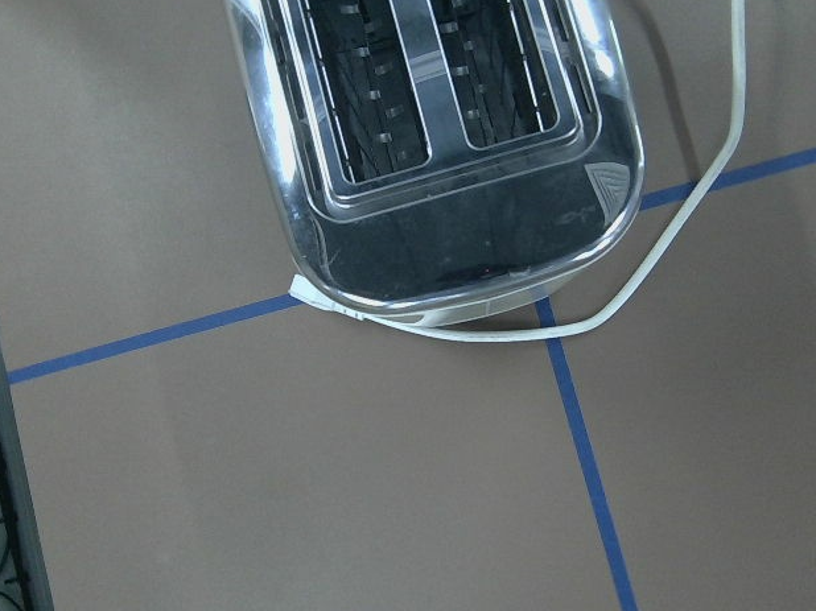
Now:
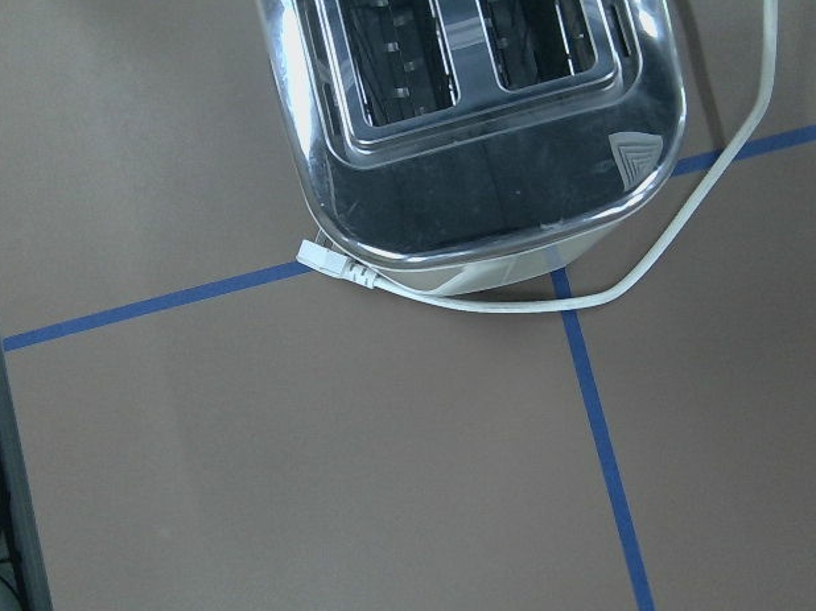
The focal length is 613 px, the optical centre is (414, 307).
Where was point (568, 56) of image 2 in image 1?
[536, 108]
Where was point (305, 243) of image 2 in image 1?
[297, 278]
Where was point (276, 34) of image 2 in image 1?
[261, 97]
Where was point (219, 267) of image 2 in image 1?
[216, 300]
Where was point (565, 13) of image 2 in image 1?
[533, 69]
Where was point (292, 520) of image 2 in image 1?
[288, 545]
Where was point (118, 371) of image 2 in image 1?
[119, 402]
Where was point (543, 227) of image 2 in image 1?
[512, 275]
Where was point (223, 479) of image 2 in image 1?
[221, 506]
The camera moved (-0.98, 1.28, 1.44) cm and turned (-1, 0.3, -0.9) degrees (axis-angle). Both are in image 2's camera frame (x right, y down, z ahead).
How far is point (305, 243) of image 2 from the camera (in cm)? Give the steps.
In image 1: (297, 278)
Lens distortion: small
Without the rotation = (297, 278) rotated by (1, -0.3, 0.9) degrees = (294, 265)
Parallax in y = 265 - 243 = 22 px
Pixels from centre = 265 - 307 = -42 px
Depth = (focal length * move down - pixels from centre * move ahead) / parallax = (613 * 1.28 - (-42) * 1.44) / 22 = (784.64 - (-60.48)) / 22 = 845.12 / 22 = 38.4 cm
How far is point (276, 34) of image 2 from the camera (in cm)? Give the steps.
In image 1: (261, 97)
Lens distortion: small
Without the rotation = (261, 97) rotated by (1, -0.3, 0.9) degrees = (260, 82)
Parallax in y = 82 - 34 = 48 px
Pixels from centre = 82 - 307 = -225 px
Depth = (focal length * move down - pixels from centre * move ahead) / parallax = (613 * 1.28 - (-225) * 1.44) / 48 = (784.64 - (-324)) / 48 = 1108.64 / 48 = 23.1 cm
